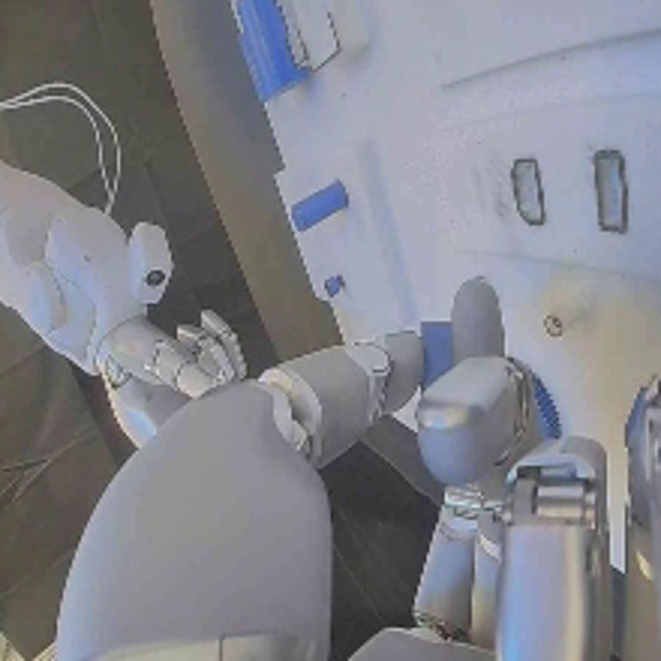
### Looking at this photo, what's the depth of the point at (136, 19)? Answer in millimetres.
About 980 mm

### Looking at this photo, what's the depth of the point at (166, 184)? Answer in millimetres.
About 1026 mm

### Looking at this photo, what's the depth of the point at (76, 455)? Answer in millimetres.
About 1037 mm

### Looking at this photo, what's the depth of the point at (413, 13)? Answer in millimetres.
About 169 mm

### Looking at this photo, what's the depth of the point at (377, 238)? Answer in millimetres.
About 263 mm

